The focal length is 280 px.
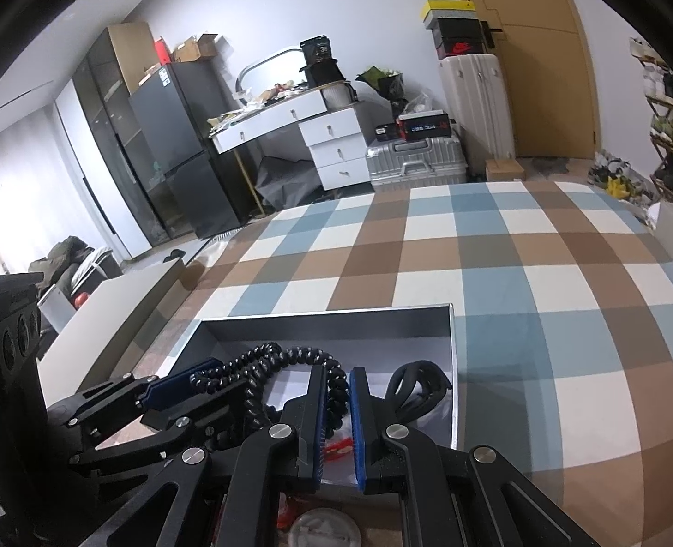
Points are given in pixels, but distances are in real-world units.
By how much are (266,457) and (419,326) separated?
11.7cm

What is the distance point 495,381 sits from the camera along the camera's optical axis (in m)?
0.16

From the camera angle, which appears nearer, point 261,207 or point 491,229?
point 491,229

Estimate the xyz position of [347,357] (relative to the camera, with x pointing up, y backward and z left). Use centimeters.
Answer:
(-5.6, -18.6, -0.7)

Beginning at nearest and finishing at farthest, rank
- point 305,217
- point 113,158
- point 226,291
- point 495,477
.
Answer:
point 495,477
point 226,291
point 305,217
point 113,158

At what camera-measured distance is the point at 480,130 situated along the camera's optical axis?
122.4 centimetres

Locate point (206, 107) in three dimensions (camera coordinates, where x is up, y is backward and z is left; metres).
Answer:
(1.257, -1.698, 0.954)

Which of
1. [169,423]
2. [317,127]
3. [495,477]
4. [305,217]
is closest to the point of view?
[495,477]

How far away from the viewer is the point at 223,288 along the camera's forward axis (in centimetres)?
37.8

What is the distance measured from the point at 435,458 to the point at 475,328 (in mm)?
162

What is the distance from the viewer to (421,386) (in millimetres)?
139

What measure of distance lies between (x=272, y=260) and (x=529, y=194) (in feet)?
1.30

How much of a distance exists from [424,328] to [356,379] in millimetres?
67

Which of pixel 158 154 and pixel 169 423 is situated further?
pixel 158 154

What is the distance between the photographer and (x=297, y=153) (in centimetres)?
208.0

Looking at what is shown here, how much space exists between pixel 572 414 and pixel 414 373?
0.377ft

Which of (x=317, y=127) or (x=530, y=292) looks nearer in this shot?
(x=530, y=292)

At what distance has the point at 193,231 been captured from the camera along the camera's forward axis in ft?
7.62

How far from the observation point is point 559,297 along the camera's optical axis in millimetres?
189

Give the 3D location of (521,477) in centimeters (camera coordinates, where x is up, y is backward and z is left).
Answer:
(-5.0, -4.6, -4.7)

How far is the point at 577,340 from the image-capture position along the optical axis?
0.499 ft

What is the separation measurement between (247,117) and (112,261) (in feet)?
4.03

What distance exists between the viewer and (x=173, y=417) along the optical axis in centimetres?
10.5
